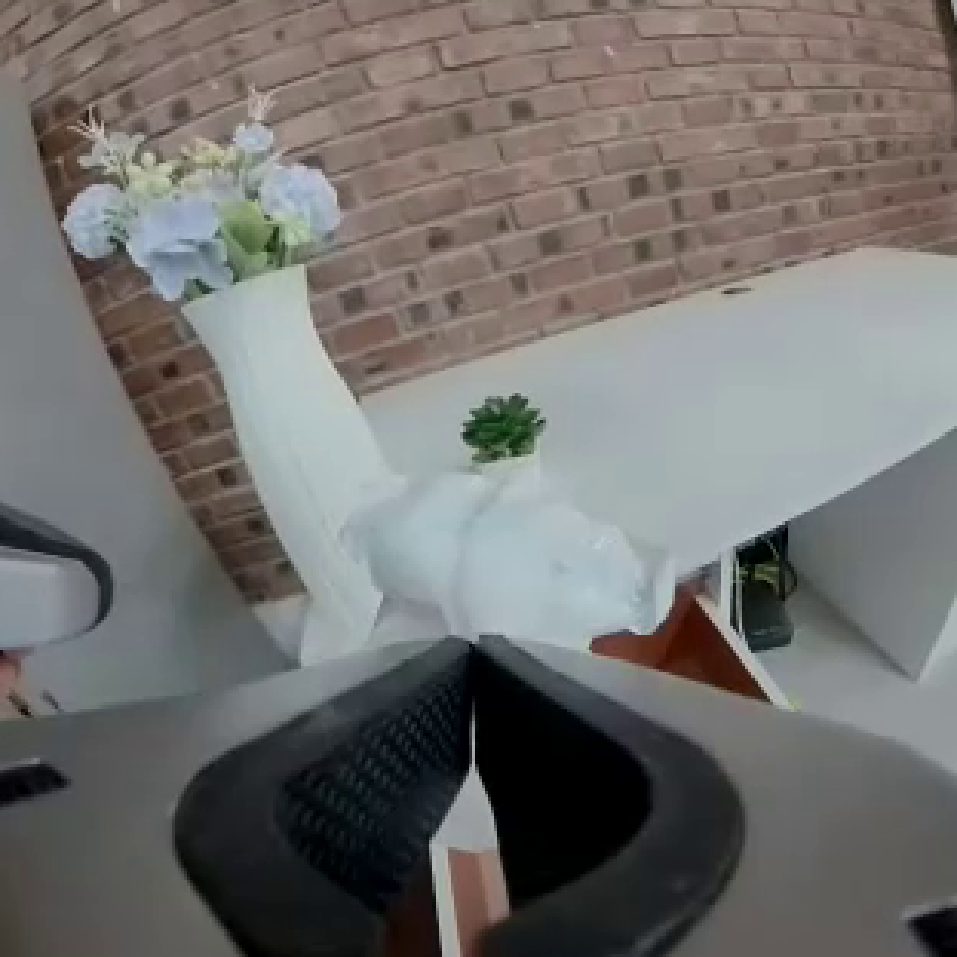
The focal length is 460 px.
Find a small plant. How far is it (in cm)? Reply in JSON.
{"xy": [504, 430], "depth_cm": 36.8}
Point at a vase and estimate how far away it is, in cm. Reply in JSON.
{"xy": [295, 443], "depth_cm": 26.1}
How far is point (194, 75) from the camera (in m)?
0.61
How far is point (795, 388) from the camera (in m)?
0.44
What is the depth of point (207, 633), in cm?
71.8
